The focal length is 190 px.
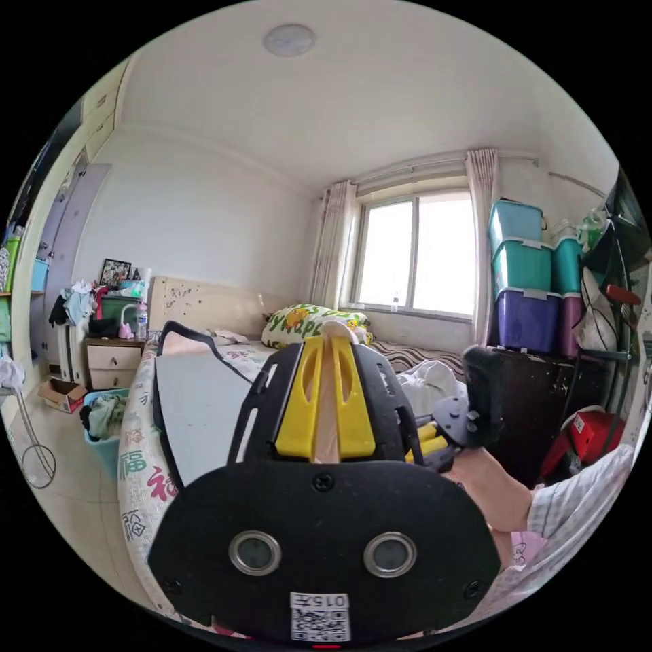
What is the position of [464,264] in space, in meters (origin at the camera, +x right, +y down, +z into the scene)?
(1.281, -0.635, 1.449)

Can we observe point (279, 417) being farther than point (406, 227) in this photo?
No

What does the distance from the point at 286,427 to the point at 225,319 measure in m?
2.065

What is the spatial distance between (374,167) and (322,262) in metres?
1.408

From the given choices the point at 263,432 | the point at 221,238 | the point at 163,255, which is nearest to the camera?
the point at 263,432

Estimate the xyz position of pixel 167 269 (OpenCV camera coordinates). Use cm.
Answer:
(-156.7, -61.7, 140.8)

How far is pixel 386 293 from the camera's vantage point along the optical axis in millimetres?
2005

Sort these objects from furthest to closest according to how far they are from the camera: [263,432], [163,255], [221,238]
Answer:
[221,238] → [163,255] → [263,432]

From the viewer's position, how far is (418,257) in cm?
177.0

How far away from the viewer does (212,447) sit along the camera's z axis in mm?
359

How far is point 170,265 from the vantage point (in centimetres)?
142.1

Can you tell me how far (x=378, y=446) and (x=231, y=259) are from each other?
230.3cm

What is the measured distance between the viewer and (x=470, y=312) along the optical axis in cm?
141.4

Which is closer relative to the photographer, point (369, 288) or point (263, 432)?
point (263, 432)

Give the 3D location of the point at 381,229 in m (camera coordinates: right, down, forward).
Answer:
(0.653, -1.258, 2.080)

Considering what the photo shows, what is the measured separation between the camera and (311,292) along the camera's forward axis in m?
2.328

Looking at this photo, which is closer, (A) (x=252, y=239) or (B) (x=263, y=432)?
(B) (x=263, y=432)

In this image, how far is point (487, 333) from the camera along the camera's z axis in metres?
1.007

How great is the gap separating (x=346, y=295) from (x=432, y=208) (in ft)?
4.690

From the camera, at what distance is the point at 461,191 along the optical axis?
1.407 metres

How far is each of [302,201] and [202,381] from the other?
2.752 metres

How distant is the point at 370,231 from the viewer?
217.6 centimetres

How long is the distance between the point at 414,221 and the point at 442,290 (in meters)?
0.852
